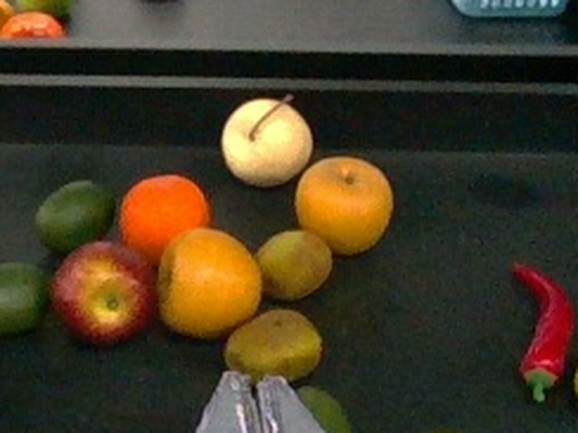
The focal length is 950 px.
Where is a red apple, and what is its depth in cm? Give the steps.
Position in the image: (103, 282)
Edges: (50, 292), (155, 292)
Apparent size = 155 - 50 = 105 px
True size ~ 7.9 cm
Distance from the camera = focal length * true size / apparent size = 950 * 7.9 / 105 = 71.5 cm
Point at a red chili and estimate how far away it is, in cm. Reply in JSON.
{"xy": [543, 363], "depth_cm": 69.3}
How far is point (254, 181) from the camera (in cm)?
92.0
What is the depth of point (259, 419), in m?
0.090
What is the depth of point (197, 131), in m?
0.994
